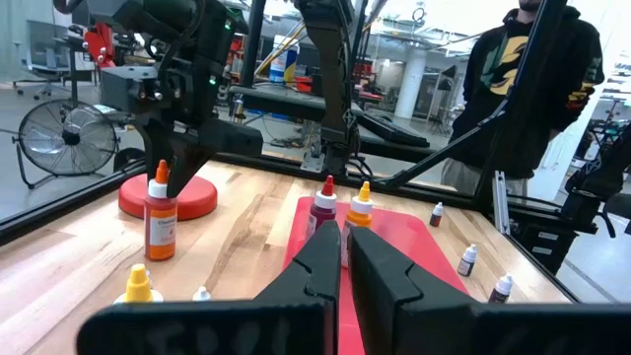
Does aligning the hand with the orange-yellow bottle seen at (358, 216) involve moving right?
yes

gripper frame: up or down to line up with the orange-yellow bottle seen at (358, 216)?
down

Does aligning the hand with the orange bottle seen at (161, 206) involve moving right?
no

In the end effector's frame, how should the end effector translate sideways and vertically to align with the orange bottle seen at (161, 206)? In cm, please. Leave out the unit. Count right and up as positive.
[-18.9, -9.5]

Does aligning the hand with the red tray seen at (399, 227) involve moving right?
yes

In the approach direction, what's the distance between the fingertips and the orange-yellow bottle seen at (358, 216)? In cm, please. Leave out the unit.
28.6

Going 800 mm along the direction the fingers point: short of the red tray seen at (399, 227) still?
no

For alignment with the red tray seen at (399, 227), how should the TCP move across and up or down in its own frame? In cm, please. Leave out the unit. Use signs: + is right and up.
[11.9, -18.9]

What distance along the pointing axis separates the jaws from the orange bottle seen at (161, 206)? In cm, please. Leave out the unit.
23.1

